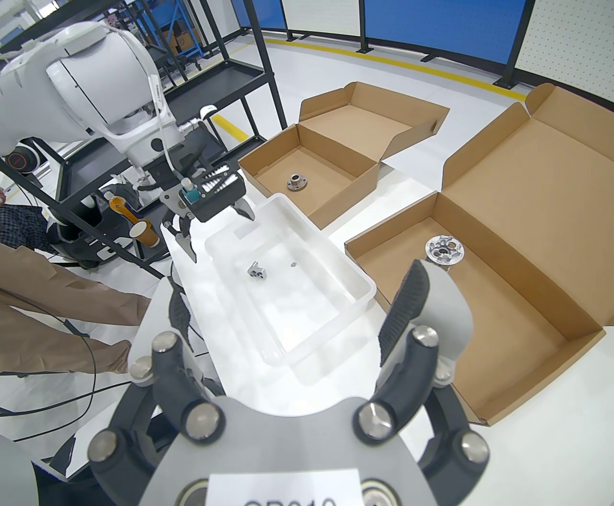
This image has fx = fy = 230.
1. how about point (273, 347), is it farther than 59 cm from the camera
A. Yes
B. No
B
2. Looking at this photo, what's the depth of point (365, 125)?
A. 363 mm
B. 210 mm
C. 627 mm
C
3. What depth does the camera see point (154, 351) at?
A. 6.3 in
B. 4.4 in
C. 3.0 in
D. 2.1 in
C
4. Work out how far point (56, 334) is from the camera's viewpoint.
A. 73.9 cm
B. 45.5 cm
A
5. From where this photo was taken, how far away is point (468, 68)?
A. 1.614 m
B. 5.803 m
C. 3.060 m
A
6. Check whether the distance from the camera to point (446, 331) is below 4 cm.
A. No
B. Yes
A
